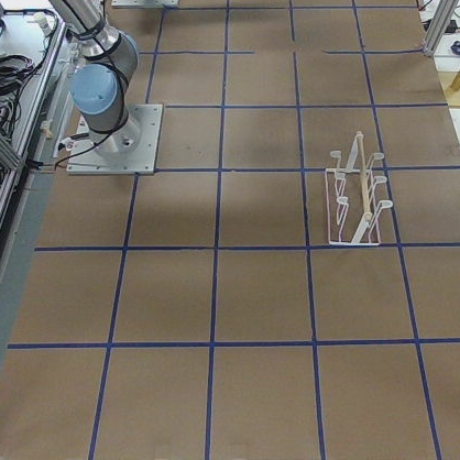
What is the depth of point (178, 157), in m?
1.206
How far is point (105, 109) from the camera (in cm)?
104.7
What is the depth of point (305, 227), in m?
1.090
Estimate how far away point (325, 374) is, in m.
0.911
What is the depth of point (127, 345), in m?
0.946
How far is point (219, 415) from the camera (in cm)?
87.2
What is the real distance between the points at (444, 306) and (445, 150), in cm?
47.1
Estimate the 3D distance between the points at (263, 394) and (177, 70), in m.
1.013
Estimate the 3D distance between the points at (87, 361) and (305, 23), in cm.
128.0
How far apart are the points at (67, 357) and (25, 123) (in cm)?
157.5
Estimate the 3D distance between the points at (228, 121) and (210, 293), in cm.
53.9
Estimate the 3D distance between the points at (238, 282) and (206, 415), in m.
0.298
